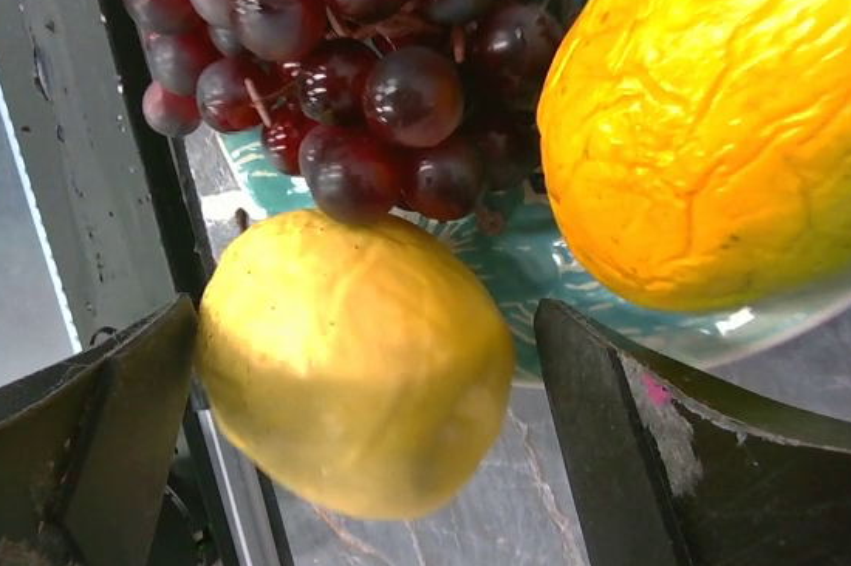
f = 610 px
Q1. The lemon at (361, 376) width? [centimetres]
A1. approximately 7.5 centimetres

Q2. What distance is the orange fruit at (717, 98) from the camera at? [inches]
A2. approximately 3.2 inches

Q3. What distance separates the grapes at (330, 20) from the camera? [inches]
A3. approximately 5.0 inches

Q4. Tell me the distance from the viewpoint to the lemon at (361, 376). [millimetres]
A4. approximately 120 millimetres

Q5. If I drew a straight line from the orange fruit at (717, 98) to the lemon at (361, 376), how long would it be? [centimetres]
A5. approximately 7.8 centimetres

